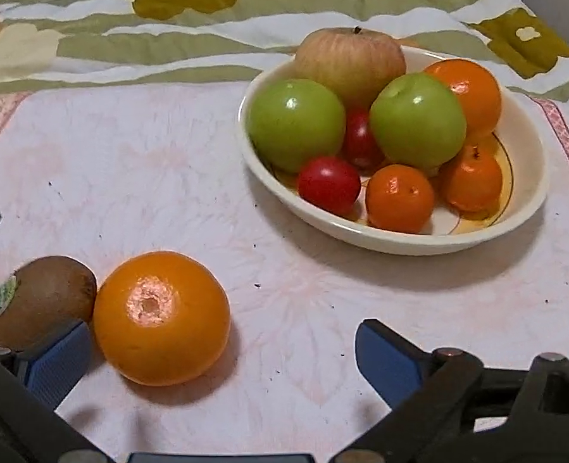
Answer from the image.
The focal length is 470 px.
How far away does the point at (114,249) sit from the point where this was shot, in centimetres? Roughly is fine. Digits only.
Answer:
25
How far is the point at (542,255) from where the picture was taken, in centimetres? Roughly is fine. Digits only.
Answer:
25
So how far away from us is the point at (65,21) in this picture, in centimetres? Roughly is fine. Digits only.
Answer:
85
